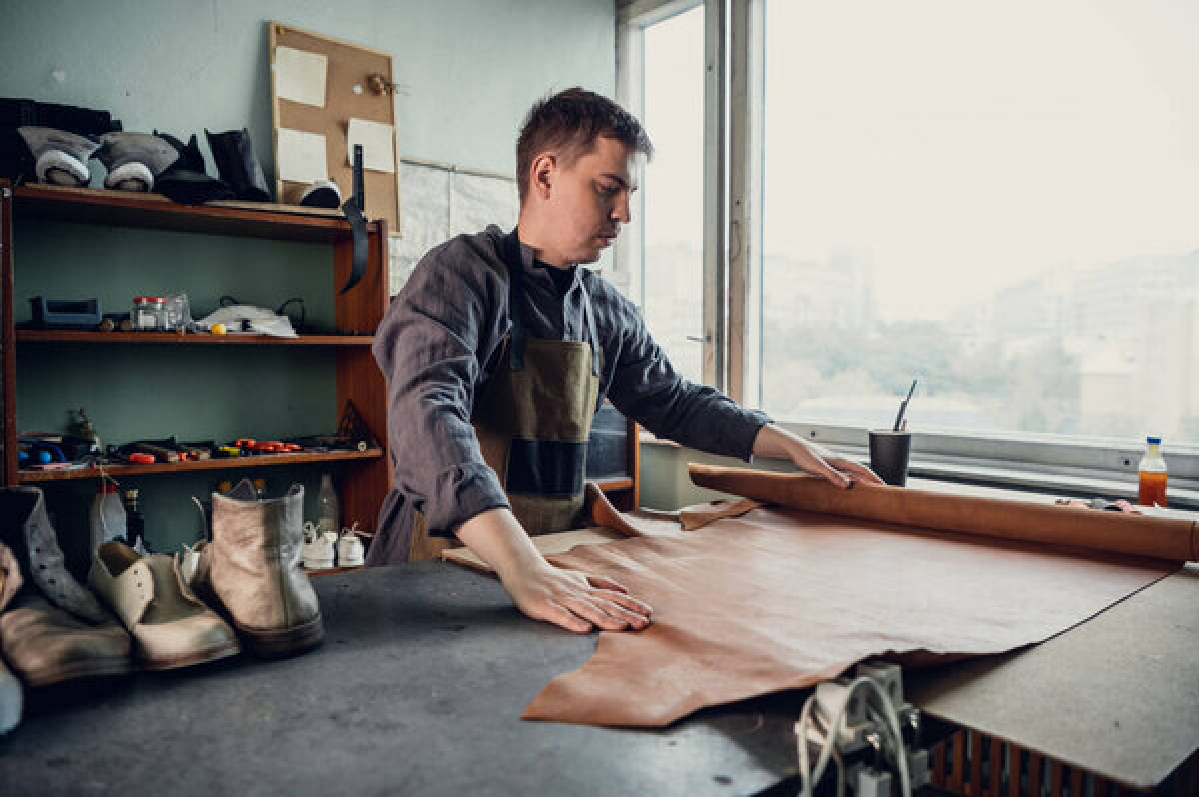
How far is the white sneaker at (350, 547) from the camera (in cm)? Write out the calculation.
Edge pixels: (350, 527), (350, 568)
True size parallel to the image plane ≈ 13.4 cm
Size in pixels = 568 - 527 = 41 px
Focal length ≈ 820 px
Distance = focal length · true size / size in pixels = 820 · 13.4 / 41 = 268.0 cm
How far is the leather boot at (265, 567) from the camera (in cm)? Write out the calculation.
Edge pixels: (250, 482), (251, 650)
True size parallel to the image plane ≈ 16.9 cm
Size in pixels = √((251 - 250)² + (650 - 482)²) = 168 px
Distance = focal length · true size / size in pixels = 820 · 16.9 / 168 = 82.5 cm
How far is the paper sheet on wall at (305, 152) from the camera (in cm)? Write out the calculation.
Edge pixels: (301, 131), (301, 182)
True size parallel to the image plane ≈ 17.7 cm
Size in pixels = 182 - 131 = 51 px
Distance = focal length · true size / size in pixels = 820 · 17.7 / 51 = 284.6 cm
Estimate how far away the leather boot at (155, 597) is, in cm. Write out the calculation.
Edge pixels: (114, 540), (199, 665)
True size parallel to the image plane ≈ 14.8 cm
Size in pixels = √((199 - 114)² + (665 - 540)²) = 151 px
Distance = focal length · true size / size in pixels = 820 · 14.8 / 151 = 80.4 cm
